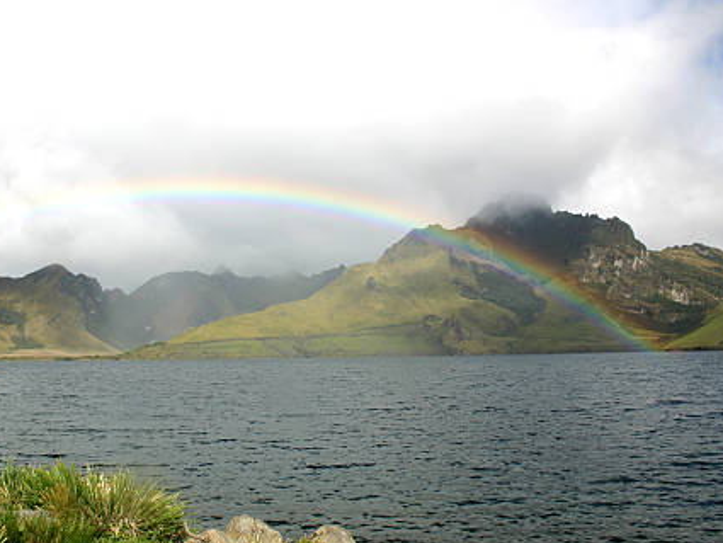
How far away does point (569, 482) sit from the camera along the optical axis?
38.7 meters

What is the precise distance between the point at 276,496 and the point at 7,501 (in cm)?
1963

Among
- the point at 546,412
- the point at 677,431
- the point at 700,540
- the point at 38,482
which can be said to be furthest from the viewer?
the point at 546,412

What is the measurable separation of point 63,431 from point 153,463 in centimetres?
2455

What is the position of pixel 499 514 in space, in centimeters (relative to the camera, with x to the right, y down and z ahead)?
(728, 1311, 3142)

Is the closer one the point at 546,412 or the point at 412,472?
the point at 412,472

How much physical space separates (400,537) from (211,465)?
2066 cm

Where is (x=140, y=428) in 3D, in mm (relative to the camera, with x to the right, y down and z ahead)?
(-25750, 18322, 64426)

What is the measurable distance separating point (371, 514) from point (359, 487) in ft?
19.4

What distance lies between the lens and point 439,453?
159 feet

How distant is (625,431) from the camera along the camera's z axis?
6045cm

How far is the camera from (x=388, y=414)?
77859 millimetres

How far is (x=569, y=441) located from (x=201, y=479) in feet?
112

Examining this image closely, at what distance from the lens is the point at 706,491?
36.5 metres

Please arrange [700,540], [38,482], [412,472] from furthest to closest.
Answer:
1. [412,472]
2. [700,540]
3. [38,482]

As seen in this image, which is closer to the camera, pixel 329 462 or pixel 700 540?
pixel 700 540

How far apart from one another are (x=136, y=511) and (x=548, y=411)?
7178cm

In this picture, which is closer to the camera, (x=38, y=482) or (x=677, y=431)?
(x=38, y=482)

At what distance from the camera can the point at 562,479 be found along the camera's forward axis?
3959 cm

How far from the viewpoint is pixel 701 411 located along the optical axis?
77.8 metres

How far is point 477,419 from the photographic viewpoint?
7131 centimetres

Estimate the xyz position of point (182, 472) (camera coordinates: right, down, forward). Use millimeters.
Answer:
(-12917, 14552, 40191)

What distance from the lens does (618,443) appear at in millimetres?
53406
